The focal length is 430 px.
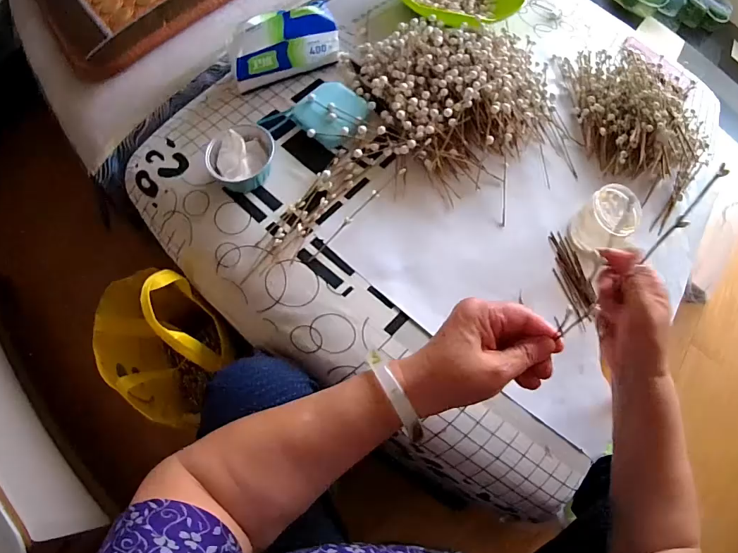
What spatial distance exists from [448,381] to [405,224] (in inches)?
9.27

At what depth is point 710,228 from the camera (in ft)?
2.43

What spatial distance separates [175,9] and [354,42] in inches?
12.17

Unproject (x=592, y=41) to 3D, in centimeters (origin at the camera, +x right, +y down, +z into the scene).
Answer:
(39.7, -42.4, 62.3)

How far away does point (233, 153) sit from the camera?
18.47 inches

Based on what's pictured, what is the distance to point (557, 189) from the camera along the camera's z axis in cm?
50.1

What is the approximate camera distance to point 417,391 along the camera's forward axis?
0.30 m

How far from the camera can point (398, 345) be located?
0.44 meters

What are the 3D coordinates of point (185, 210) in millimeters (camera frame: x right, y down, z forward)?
(-222, -71, 480)

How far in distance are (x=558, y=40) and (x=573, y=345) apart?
52.9cm

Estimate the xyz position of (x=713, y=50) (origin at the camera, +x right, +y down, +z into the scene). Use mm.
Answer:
(1652, -1066, 1381)

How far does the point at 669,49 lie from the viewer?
131.4cm

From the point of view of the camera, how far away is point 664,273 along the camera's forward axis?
47.8cm

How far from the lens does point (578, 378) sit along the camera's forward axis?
1.412 ft

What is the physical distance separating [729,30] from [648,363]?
2482 millimetres

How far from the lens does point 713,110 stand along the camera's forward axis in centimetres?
62.3
